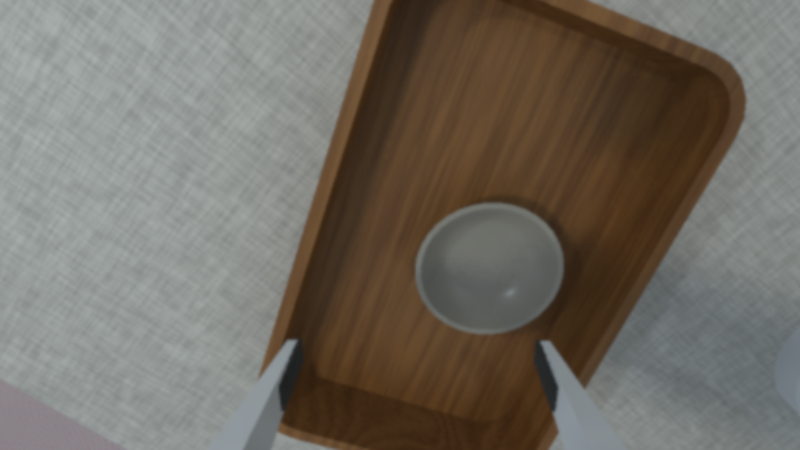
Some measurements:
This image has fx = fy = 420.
The approach depth from the fingertips to the bowl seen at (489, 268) is about 92 millimetres.
The Euclidean distance from the gripper fingertips to the tray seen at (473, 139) is 114 millimetres.
The lateral and vertical move bringing the gripper in line with point (673, 408) is 171 millimetres to the right and 134 millimetres down.
For the fingertips to be even with point (673, 408), the arm must advance 99 millimetres.
To line up with the bowl, the gripper must shift right.
